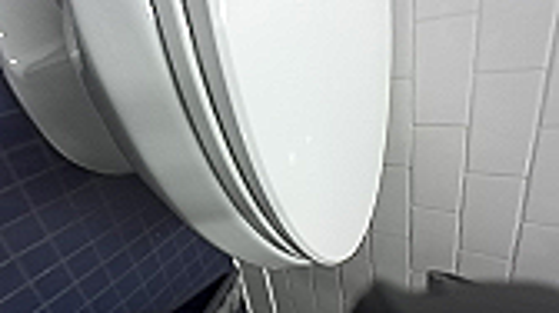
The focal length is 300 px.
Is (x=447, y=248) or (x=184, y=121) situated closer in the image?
(x=184, y=121)

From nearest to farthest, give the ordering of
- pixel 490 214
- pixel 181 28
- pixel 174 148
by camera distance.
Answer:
1. pixel 181 28
2. pixel 174 148
3. pixel 490 214

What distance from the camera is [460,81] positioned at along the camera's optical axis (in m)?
0.439

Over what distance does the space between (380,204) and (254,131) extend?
0.458 m

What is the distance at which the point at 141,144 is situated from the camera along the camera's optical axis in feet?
0.685

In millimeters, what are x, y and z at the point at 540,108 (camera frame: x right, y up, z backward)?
(357, 76, -398)

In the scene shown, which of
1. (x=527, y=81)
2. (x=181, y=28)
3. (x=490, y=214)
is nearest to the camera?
(x=181, y=28)

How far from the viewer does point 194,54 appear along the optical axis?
0.171m

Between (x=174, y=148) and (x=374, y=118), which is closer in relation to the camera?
(x=174, y=148)

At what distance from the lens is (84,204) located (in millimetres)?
548

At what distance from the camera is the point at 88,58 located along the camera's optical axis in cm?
18.6

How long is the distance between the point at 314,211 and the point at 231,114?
0.442 feet

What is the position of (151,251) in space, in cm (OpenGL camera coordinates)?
(-27.9, -19.5, -67.1)

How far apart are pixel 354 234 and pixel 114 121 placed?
287 millimetres

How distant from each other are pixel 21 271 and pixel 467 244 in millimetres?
743

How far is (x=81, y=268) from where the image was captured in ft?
1.799

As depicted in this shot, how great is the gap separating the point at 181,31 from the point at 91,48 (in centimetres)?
6.3

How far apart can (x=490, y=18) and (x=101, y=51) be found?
0.465 meters

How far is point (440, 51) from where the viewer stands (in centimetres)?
43.8

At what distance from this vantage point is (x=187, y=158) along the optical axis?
20.7 cm

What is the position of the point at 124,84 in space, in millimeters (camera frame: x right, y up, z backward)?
(-94, 50, -187)

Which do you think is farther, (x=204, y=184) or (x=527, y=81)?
(x=527, y=81)

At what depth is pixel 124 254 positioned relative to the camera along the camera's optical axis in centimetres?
61.9
